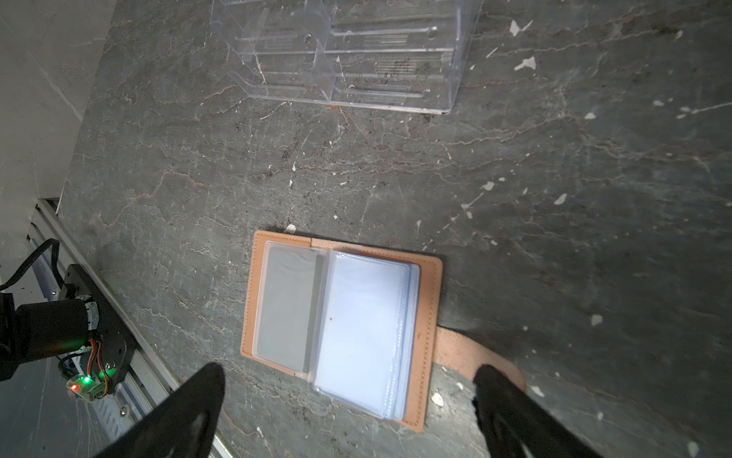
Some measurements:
If the strap at [467, 349] slid steadily leftward across the picture while the grey card at [289, 306] stayed put, would their side-to-side gap shrink at first?
[1] no
[2] yes
Answer:
[2] yes
If a tape measure were stretched from the grey card at [289, 306] to the strap at [467, 349], which way would it unroll in the image, right or left?
[1] left
[2] right
Answer:
[2] right
